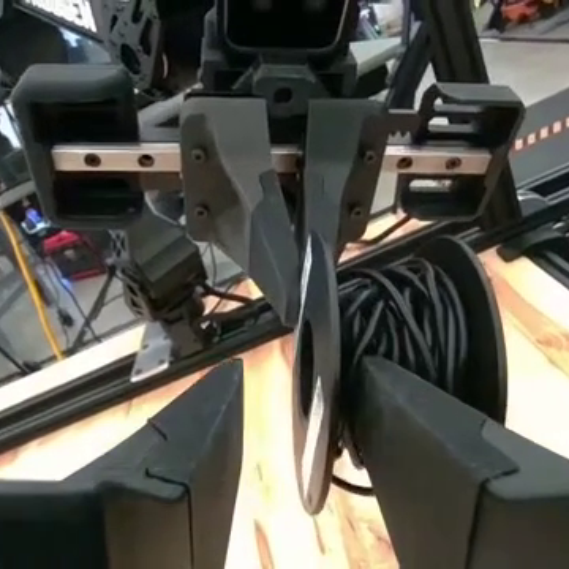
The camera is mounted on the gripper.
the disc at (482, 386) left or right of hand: right
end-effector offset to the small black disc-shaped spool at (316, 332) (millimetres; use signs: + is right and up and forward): (2, 8, 7)
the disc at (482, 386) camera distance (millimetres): 111
